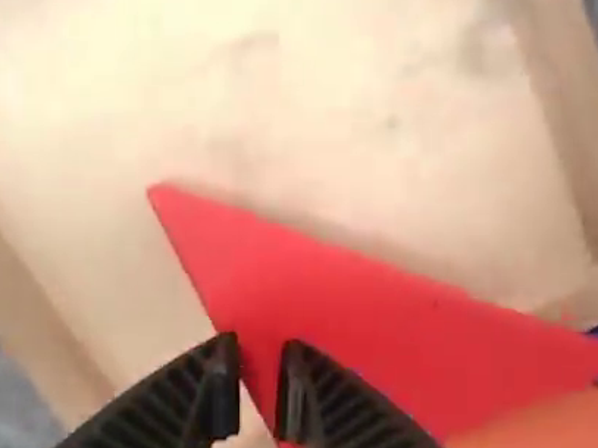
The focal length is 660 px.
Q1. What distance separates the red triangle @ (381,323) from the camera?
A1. Looks like 125 mm.

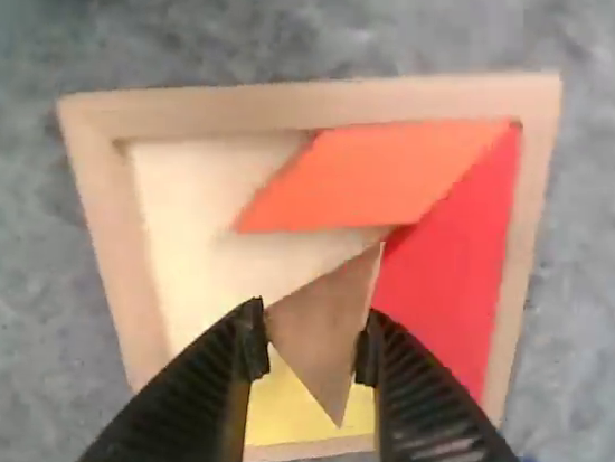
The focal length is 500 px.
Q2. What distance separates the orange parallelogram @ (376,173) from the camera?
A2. Looks like 129 mm.

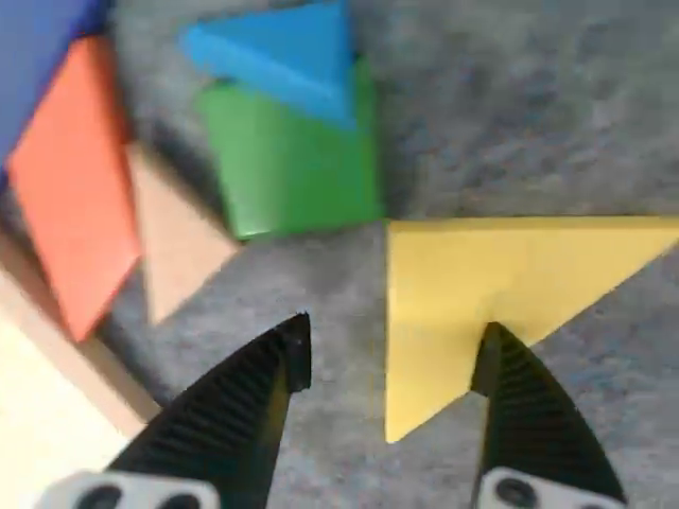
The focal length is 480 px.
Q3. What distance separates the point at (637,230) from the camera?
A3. Looks like 107 mm.

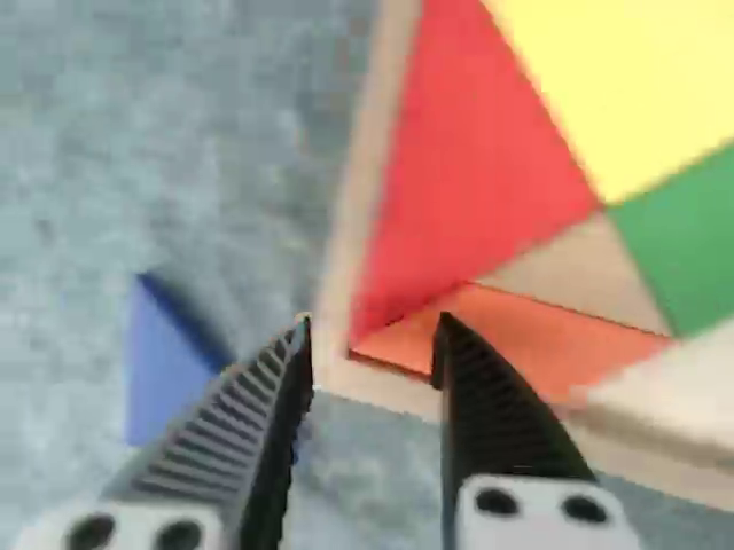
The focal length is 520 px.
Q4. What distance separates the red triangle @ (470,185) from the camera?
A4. Looks like 121 mm.

